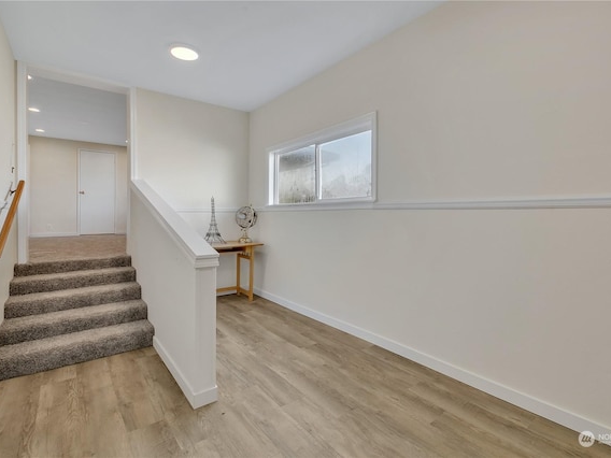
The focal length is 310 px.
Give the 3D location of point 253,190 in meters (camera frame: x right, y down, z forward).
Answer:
(-0.74, -0.54, 4.39)

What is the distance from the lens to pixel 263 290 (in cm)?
415

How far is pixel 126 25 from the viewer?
2.41 meters

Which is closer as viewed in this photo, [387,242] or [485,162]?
[485,162]

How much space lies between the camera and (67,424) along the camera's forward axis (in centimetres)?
167

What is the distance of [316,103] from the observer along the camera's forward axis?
3244 mm

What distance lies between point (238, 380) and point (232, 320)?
1.18 meters

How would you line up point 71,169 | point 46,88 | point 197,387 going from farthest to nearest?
point 71,169 > point 46,88 > point 197,387

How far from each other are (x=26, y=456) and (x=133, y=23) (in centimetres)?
277

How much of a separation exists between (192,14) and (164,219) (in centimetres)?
150

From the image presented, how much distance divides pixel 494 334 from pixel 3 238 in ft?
10.3

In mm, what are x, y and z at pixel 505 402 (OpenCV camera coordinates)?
(1198, 1043, 1810)

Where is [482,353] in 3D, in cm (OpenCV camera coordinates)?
(114, 80, 194)

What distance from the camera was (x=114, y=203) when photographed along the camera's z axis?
7.09m

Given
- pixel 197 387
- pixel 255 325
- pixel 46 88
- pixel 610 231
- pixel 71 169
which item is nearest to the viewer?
pixel 610 231

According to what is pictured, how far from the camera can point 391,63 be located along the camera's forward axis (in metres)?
2.46

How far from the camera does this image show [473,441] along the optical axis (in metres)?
1.50

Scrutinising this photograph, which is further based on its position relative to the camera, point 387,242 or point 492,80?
point 387,242

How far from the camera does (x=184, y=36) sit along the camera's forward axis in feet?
8.29

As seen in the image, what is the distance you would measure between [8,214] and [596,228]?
3.77m

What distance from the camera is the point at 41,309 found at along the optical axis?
2.65m

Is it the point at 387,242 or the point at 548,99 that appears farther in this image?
the point at 387,242

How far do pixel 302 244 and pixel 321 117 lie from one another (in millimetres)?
1380
